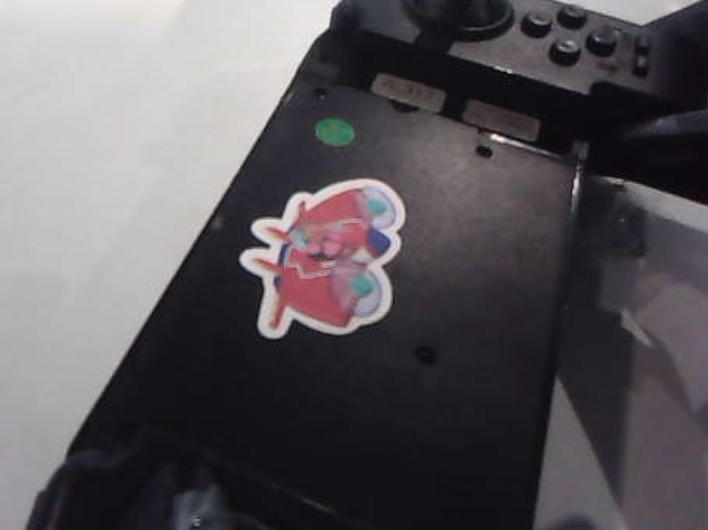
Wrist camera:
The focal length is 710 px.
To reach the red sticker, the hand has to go right.
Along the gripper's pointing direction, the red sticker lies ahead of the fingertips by 7.4 cm.
